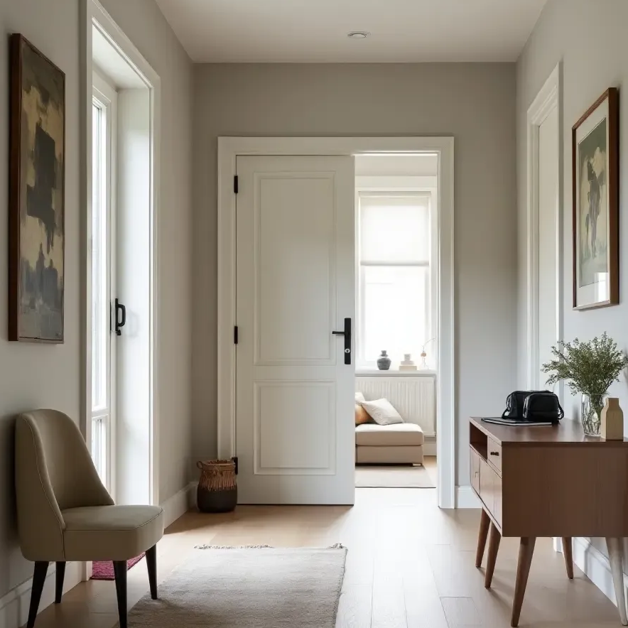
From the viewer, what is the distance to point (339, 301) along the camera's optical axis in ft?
17.7

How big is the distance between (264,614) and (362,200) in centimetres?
566

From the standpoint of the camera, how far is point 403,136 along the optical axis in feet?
17.6

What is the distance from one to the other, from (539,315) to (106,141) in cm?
256

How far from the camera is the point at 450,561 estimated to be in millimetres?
3878

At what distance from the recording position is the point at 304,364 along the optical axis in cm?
539

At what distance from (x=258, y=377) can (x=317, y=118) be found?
1.70 m

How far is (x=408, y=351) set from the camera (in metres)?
8.16

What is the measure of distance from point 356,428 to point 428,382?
99cm

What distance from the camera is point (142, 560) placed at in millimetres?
3824

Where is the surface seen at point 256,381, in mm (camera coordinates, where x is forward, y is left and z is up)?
(5384, 370, -434)

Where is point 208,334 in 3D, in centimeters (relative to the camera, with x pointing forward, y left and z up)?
(539, 67, -13)

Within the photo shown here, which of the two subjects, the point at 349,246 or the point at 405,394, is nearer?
the point at 349,246

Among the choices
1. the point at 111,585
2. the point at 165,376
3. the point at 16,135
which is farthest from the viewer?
the point at 165,376

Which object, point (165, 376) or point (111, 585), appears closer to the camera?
point (111, 585)

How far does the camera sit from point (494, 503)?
3.12m

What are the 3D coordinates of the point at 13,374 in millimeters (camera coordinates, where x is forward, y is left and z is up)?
(2830, 1007, -204)

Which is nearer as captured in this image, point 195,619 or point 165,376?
point 195,619

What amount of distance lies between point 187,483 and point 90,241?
218cm

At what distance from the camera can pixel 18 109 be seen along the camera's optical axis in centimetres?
281

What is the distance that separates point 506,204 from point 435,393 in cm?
295

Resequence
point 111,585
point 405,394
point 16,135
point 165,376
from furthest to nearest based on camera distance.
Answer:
point 405,394, point 165,376, point 111,585, point 16,135

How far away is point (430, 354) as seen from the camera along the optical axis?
812cm
